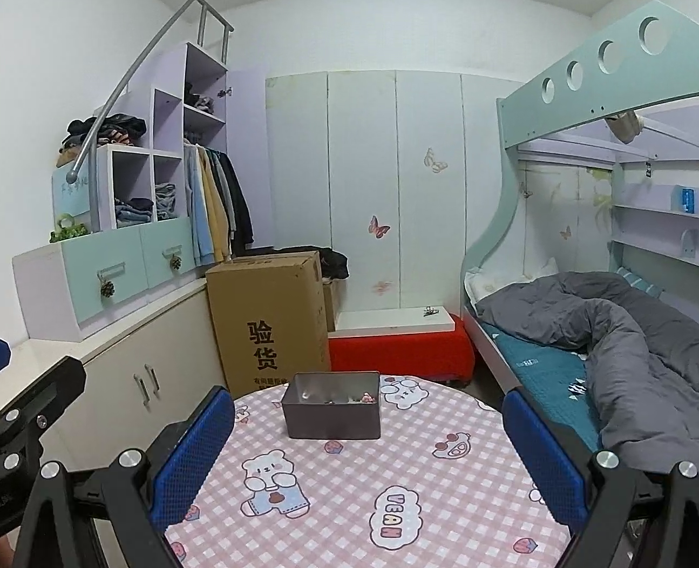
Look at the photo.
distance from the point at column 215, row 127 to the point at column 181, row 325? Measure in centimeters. 123.8
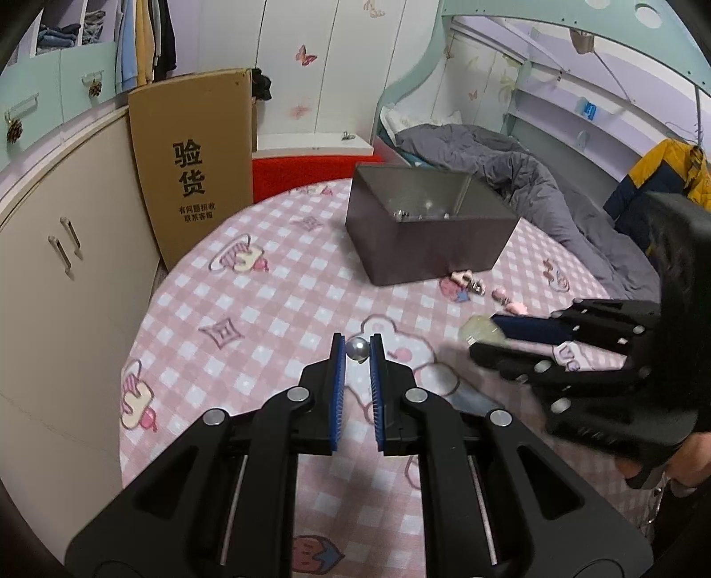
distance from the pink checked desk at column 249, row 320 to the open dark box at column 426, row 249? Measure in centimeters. 14.5
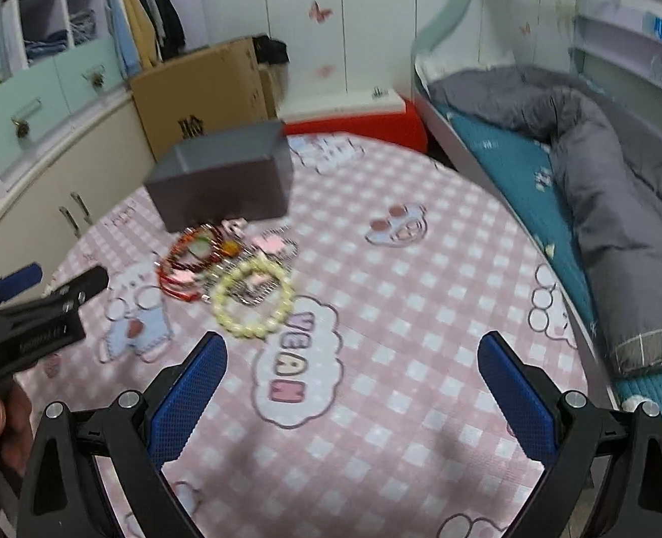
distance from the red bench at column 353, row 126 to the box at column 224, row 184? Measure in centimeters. 126.9
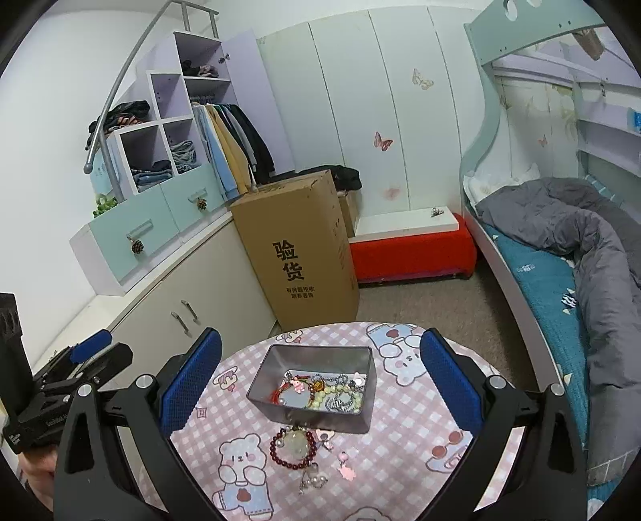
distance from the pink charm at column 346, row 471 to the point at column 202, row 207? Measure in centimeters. 114.9
